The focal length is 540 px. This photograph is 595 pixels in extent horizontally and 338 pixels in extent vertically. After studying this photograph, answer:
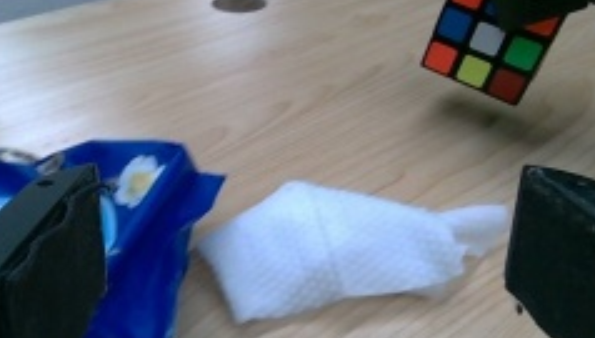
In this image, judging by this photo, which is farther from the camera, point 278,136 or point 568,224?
point 278,136

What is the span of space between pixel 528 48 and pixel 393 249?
0.516ft

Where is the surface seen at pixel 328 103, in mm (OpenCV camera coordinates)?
(19, -41, 347)

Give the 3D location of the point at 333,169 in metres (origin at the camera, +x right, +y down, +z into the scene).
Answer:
(0.018, 0.000, 0.291)

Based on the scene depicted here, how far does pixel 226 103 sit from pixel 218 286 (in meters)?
0.150

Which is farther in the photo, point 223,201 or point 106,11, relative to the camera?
point 106,11

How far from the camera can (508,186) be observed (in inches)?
11.30

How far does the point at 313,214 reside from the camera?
0.741ft

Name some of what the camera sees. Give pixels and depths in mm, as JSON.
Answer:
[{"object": "cube", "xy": [488, 28], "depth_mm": 311}, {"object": "crumpled white wipe", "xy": [336, 246], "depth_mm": 216}]

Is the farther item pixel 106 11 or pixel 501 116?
pixel 106 11

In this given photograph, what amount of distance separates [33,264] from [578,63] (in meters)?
0.423

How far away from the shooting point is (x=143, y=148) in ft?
0.742

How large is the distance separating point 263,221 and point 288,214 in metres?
0.011

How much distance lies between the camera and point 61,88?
35.1cm

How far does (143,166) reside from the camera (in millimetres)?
219

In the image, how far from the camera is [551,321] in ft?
0.296

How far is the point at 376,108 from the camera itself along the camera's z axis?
0.345 m

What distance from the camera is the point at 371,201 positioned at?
23.2cm
